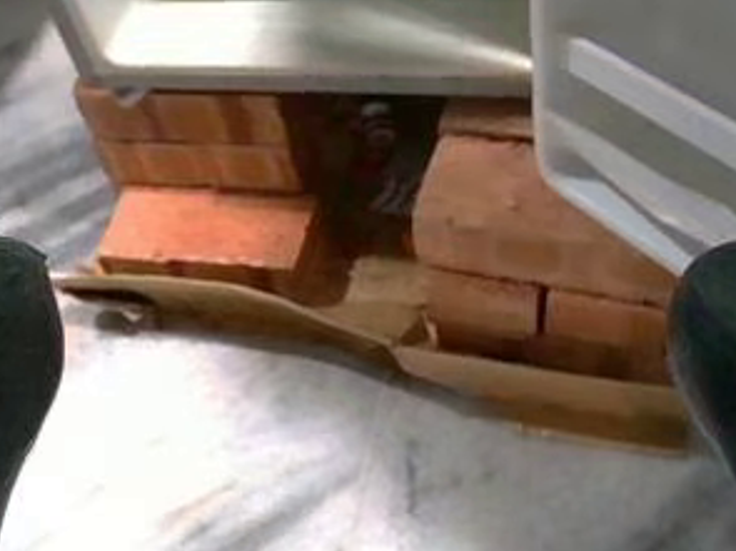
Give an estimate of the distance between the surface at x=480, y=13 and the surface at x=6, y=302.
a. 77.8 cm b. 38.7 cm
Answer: a
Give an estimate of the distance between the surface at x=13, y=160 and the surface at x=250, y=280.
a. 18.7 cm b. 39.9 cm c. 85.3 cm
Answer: b
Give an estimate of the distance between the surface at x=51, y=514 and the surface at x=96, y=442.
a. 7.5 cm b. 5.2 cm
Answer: a
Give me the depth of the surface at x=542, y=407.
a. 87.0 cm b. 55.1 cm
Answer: a
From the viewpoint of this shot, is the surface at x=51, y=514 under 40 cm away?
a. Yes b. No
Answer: b
